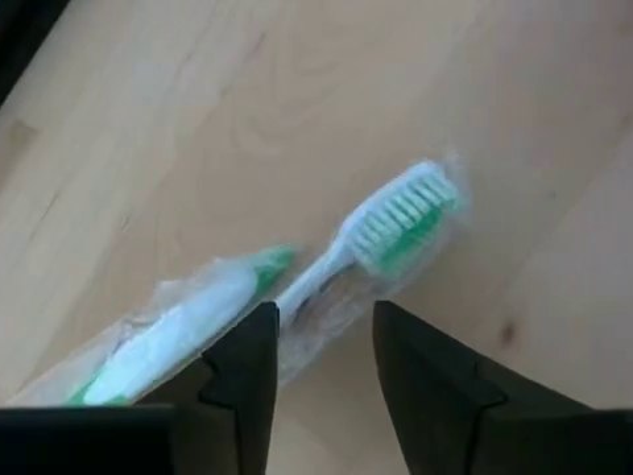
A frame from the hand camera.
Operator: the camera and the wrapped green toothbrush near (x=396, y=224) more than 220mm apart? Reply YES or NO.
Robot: NO
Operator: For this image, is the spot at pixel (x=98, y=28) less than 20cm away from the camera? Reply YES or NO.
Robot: YES
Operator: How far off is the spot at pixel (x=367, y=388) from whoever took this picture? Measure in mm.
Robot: 106mm
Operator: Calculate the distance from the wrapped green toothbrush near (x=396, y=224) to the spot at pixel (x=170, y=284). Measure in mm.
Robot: 62mm
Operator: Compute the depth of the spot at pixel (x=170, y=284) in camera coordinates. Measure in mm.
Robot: 113mm
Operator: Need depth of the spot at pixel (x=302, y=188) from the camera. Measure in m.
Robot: 0.115m
